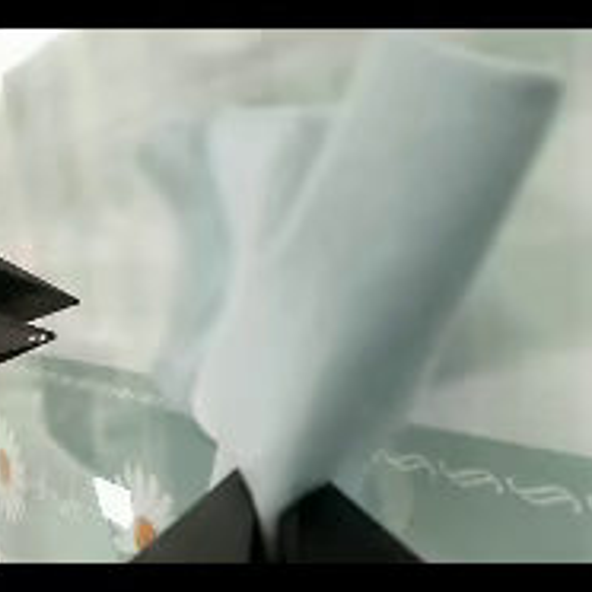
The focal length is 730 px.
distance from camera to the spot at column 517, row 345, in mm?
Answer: About 281 millimeters.
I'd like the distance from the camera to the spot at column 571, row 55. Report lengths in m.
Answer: It's 0.247 meters away.
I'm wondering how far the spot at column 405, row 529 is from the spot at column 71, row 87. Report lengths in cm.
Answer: The distance is about 38.7 centimeters.
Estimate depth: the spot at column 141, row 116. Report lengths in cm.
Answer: It's roughly 46.0 centimeters from the lens.
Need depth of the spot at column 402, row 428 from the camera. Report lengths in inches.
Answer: 13.1 inches from the camera.
